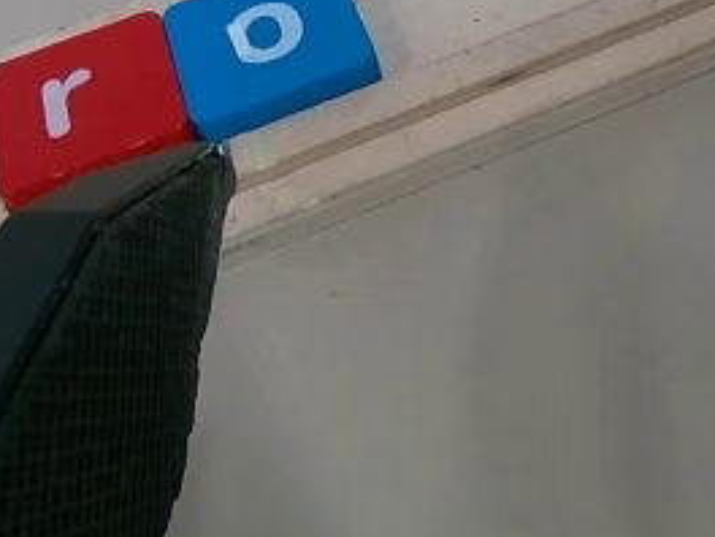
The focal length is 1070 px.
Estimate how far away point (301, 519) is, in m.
0.13
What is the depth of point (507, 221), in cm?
15.7
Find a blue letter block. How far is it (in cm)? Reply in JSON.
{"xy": [272, 44], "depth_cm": 17.7}
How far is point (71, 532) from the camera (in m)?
0.07
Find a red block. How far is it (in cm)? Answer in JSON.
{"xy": [85, 104], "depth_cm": 17.2}
